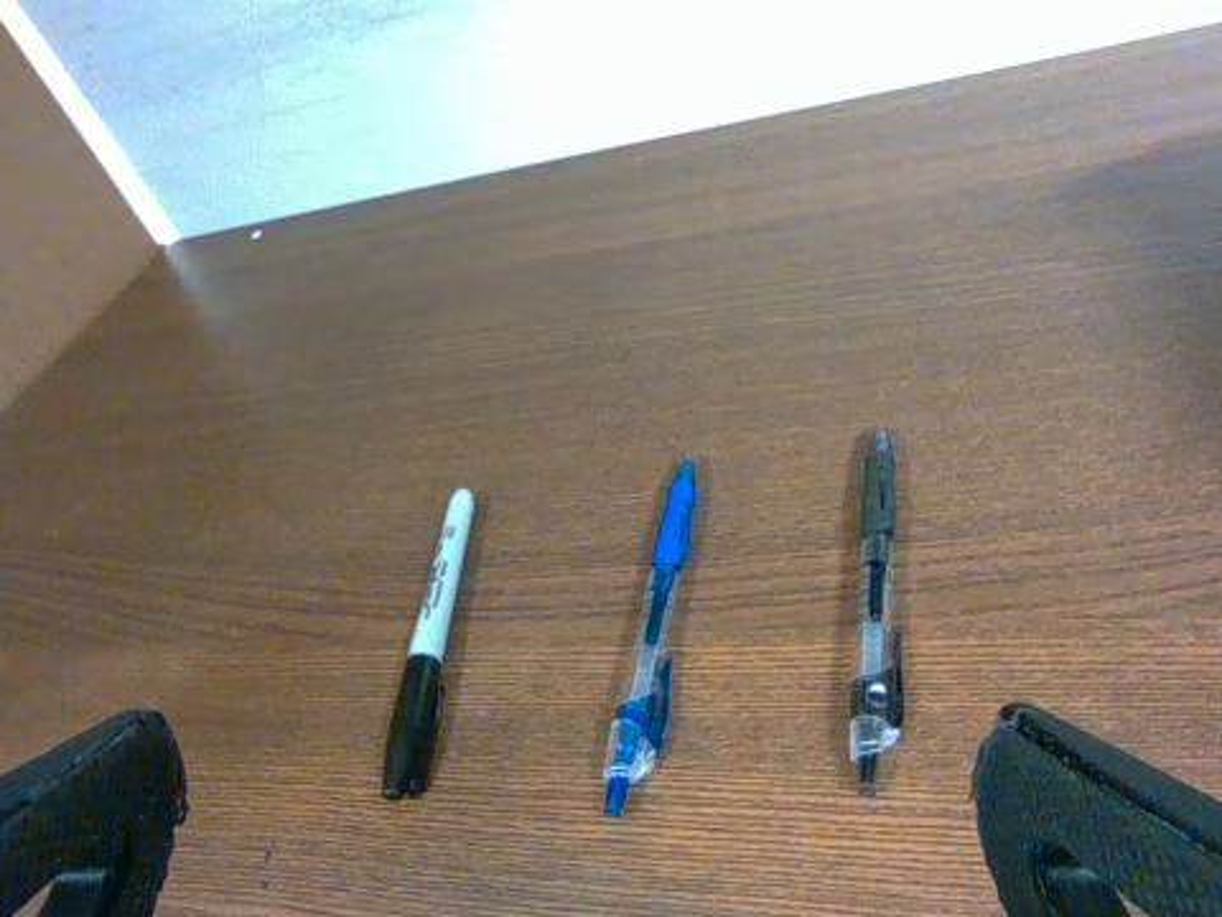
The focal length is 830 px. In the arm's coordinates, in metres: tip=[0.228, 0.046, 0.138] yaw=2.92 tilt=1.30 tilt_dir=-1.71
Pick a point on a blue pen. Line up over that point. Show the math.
Blue pen: at (637, 729)
Where the gripper would land: below the image
Offset right in the image ~ -0.024 m
Offset up in the image ~ 0.084 m
Image right, in the arm's axes = (cos(yaw), sin(yaw)) = (cos(2.92), sin(2.92)) = (-0.976, 0.220)
Image up, in the arm's axes = (-sin(yaw), cos(yaw)) = (-0.220, -0.976)
Move = offset right * image right + offset up * image up = -0.024 * (-0.976, 0.220) + 0.084 * (-0.220, -0.976) = (0.005, -0.087) m
Target = tip + move = (0.228, 0.046) + (0.005, -0.087) = (0.233, -0.041) m
Distance to move = sqrt(0.005**2 + (-0.087)**2) = 0.087 m
Lined up before the move (within 0.02 m)? 0.087 >= 0.02, so no
